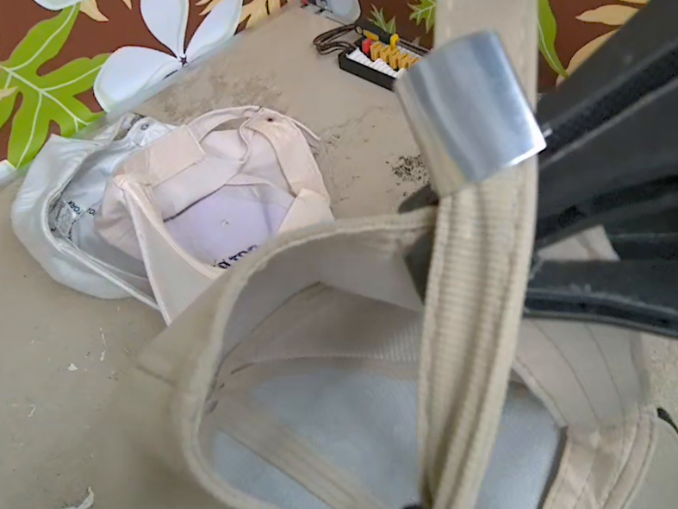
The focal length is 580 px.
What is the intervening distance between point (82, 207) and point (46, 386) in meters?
0.133

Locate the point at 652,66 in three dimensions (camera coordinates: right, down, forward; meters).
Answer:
(0.048, -0.027, 0.080)

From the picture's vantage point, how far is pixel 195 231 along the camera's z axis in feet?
1.830

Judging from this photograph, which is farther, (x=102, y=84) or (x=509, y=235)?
(x=102, y=84)

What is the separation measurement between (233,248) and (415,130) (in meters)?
0.455

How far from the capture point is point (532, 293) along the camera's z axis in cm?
9.6

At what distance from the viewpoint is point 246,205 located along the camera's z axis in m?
0.556

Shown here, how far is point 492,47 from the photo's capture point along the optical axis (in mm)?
85

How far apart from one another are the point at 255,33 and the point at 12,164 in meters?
0.312

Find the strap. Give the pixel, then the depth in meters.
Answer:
(476, 288), 0.085 meters

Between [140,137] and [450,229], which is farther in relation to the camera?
[140,137]

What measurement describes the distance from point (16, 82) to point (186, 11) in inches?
8.16

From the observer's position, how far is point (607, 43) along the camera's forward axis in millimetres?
86

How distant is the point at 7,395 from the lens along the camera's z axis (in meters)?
0.492

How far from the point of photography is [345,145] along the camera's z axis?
24.37 inches

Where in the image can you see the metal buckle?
(471, 109)

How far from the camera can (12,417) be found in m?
0.480

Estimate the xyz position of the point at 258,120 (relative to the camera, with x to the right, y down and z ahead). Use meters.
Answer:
(-0.075, -0.129, 0.605)

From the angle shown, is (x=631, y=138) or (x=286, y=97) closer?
(x=631, y=138)
